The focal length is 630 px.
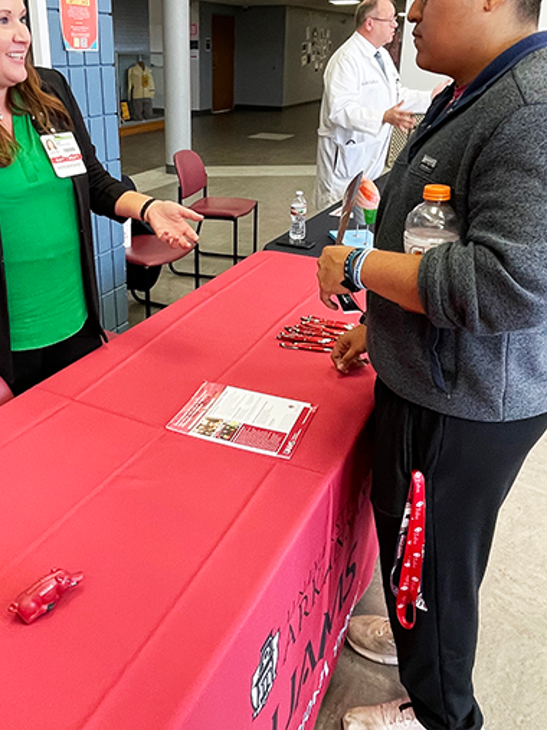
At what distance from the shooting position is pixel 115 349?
5.10 feet

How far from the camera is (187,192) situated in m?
3.98

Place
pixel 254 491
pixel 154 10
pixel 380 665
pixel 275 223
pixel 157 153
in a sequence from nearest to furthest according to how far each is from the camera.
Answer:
pixel 254 491, pixel 380 665, pixel 275 223, pixel 157 153, pixel 154 10

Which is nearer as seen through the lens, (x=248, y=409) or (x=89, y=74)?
(x=248, y=409)

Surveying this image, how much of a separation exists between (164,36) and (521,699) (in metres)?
7.11

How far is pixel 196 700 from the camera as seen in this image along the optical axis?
755 mm

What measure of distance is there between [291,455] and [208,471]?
0.16 m

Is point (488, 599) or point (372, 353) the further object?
point (488, 599)

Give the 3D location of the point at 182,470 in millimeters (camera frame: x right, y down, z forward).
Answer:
(-161, 178, 1119)

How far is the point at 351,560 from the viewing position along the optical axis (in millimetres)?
1488

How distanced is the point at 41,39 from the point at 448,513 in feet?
7.42

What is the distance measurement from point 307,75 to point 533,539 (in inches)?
606

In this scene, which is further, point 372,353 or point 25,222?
point 25,222

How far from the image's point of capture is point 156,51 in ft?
37.4

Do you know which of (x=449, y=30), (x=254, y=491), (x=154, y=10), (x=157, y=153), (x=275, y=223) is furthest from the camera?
(x=154, y=10)

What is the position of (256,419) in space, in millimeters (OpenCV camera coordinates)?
(-35, 105, 1287)

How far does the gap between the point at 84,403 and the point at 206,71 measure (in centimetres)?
1357

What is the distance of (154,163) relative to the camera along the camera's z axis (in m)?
8.11

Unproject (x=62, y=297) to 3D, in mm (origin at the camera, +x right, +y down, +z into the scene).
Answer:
(-528, -170, 1542)

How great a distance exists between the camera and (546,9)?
6.62 metres

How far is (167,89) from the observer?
7098 millimetres

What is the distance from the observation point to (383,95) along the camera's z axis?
340 centimetres

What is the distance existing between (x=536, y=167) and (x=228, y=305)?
116 cm
